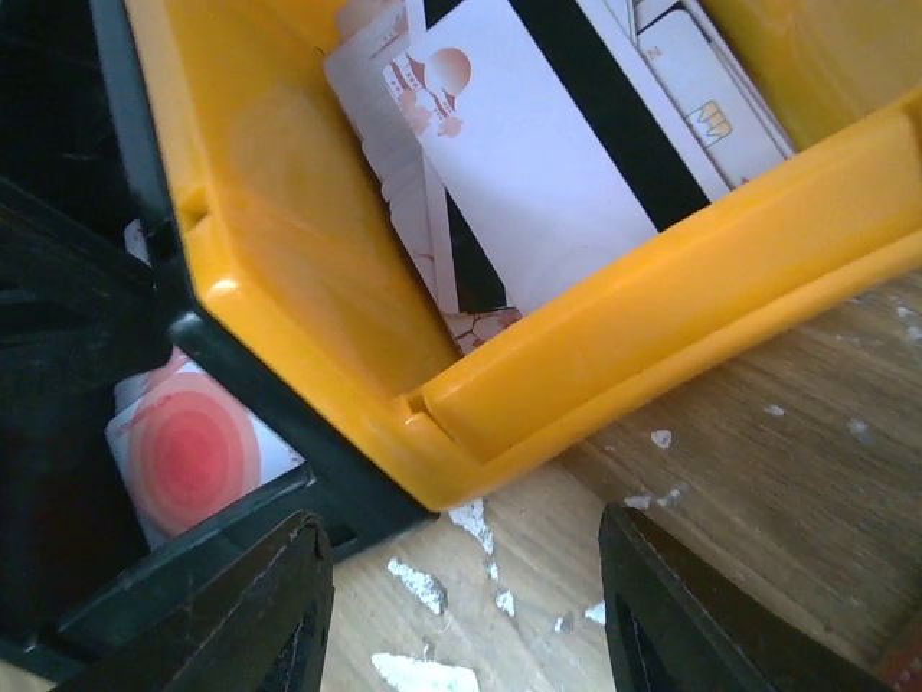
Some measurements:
Prompt: How far up or down in the gripper frame must the TCP shift to be aligned with the white credit card @ 722,118? Use inches.
Response: 2.5 in up

Prompt: Robot, how far forward along the gripper's pointing direction is the white credit card @ 722,118 from your fingertips? Use inches.
Response: about 2.5 in

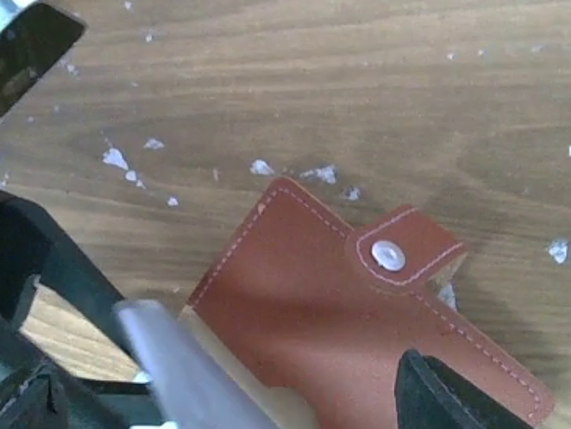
Prompt: Robot, how far forward along the gripper's pointing direction is the card holder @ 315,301 from your fingertips? Use inches.
Response: about 3.4 in

